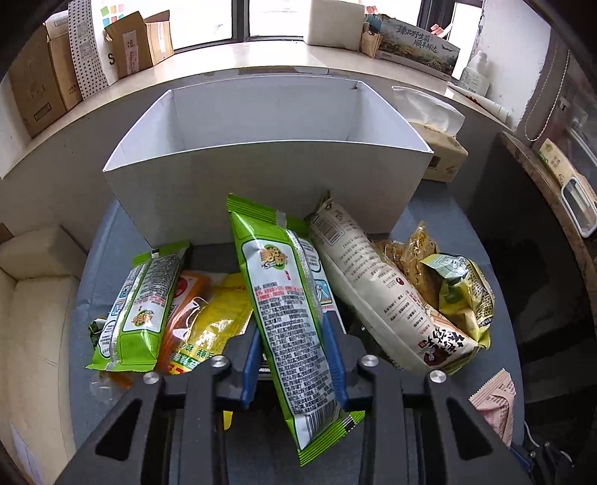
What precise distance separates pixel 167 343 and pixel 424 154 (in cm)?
25.6

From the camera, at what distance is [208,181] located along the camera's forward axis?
0.537 feet

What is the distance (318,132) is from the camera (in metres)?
0.33

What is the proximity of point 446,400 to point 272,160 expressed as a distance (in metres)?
0.17

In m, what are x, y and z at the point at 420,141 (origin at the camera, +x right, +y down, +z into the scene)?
(0.117, -0.109, 0.171)

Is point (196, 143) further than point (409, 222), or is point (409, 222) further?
point (196, 143)

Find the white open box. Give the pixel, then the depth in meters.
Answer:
[261, 175], 0.168 meters

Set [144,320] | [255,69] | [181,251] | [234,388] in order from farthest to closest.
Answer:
[255,69], [181,251], [144,320], [234,388]

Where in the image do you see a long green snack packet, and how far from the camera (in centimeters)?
(287,309), 10.5 centimeters

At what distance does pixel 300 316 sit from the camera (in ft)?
0.35

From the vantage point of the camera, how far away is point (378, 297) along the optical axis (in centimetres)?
14.4

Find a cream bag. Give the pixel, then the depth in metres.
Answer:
(376,287), 0.146 metres

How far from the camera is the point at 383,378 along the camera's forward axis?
6.7 cm

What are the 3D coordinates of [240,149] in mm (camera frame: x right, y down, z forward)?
(-38, -76, 145)

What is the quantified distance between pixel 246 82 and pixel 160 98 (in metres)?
0.12

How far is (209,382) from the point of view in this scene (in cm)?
6.5

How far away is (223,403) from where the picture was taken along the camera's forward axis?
64 mm

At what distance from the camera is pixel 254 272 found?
4.22 inches

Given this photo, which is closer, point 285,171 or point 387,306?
point 387,306

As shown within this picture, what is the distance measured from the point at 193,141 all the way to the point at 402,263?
35.0 cm
